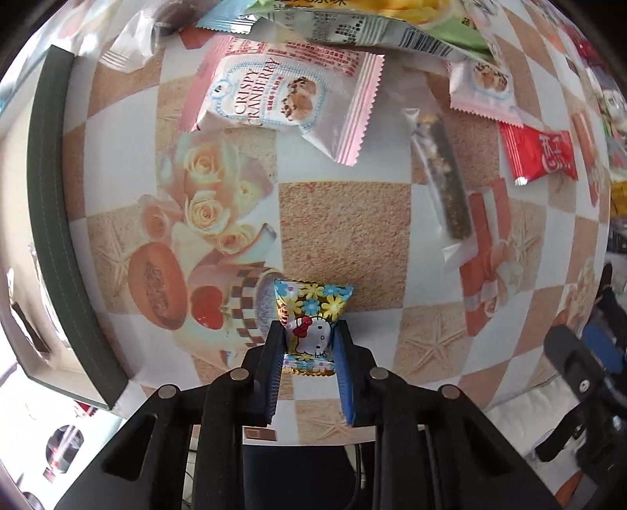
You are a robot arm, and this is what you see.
### Guess how far the small Hello Kitty candy packet near (312, 318) is from the lens. (Unit: cm)
10.8

### How distant is the spot at pixel (434, 87) from the small Hello Kitty candy packet near (312, 318) (cm)?
13.3

### Please tell me the depth of the spot at pixel (478, 411) as seen from the camera. (Unit: cm)
5.1

### Is the spot at pixel (450, 262) set back farther from the camera than the pink Crispy Cranberry packet near (282, 94)?
yes

### The spot at pixel (348, 82) is how far from the camera (cm)?
7.4

### Which sits closer to the camera, the spot at pixel (127, 253) or the spot at pixel (434, 87), in this frame?
spot at pixel (434, 87)

### From where this photo was taken, how far away is the spot at pixel (321, 196) (cm)?
10.2

